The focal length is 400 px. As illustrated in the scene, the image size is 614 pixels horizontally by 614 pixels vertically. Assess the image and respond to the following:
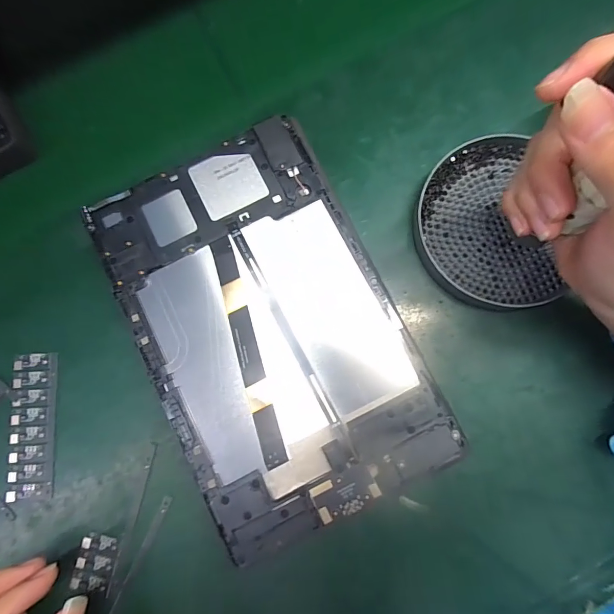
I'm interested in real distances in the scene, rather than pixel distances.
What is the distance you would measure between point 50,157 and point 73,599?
30.3cm

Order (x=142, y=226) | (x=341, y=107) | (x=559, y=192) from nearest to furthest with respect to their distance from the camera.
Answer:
(x=559, y=192) → (x=142, y=226) → (x=341, y=107)

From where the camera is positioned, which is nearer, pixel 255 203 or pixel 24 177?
pixel 255 203

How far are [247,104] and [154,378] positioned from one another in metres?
0.21

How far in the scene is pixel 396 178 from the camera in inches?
11.30

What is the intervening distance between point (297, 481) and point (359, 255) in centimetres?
14.4

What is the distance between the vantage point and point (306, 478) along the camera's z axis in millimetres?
236

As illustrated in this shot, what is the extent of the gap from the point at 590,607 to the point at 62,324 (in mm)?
390

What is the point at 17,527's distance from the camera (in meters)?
0.27

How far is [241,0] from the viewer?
1.109 feet

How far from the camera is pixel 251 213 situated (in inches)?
10.41

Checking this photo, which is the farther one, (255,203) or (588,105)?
(255,203)

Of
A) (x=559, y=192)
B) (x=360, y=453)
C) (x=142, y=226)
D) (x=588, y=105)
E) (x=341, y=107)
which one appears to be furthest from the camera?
(x=341, y=107)

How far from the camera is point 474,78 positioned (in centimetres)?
29.2

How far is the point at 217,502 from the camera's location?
0.24 m

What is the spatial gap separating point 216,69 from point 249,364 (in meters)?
0.24

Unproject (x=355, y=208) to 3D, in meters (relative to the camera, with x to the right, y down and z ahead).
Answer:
(0.035, -0.070, 0.282)

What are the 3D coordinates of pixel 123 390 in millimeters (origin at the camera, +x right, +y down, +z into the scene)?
(-125, 57, 274)

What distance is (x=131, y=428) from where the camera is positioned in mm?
270

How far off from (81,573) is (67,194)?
26.5cm

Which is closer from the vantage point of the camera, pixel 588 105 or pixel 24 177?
pixel 588 105

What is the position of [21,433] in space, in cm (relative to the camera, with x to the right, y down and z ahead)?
(-19.4, 8.6, 27.2)

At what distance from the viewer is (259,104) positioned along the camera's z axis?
30.6 centimetres
